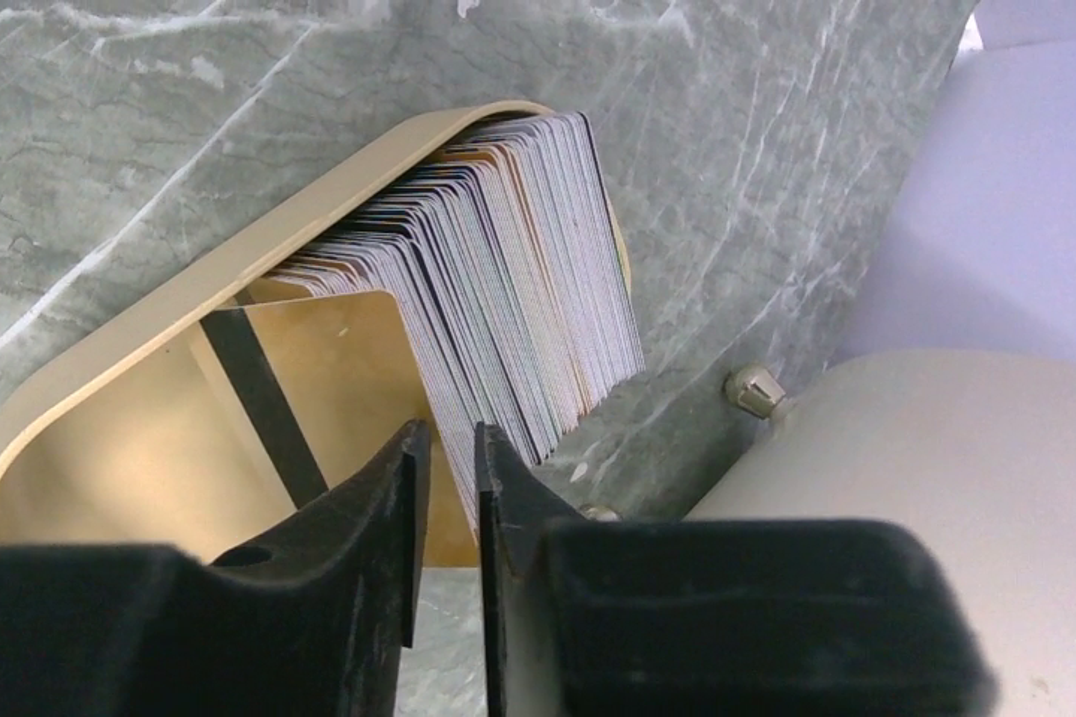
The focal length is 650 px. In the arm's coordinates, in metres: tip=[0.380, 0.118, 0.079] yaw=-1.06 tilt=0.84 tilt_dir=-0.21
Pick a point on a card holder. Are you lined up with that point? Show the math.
Card holder: pixel (127, 454)
Going straight down, the gripper lands at: (428, 423)
Gap right in the image ≈ -0.059 m
Gap up in the image ≈ -0.013 m
Image right, in the arm's axes = (cos(yaw), sin(yaw)) = (cos(-1.06), sin(-1.06)) = (0.489, -0.872)
Image up, in the arm's axes = (-sin(yaw), cos(yaw)) = (0.872, 0.489)
Move = gap right × image right + gap up × image up = -0.059 × (0.489, -0.872) + (-0.013) × (0.872, 0.489) = (-0.040, 0.045) m
Goal = tip + move = (0.380, 0.118) + (-0.040, 0.045) = (0.340, 0.163) m
Distance to move = √((-0.040)² + 0.045²) = 0.060 m
Lined up (within 0.02 m)? 0.060 ≥ 0.02, so no
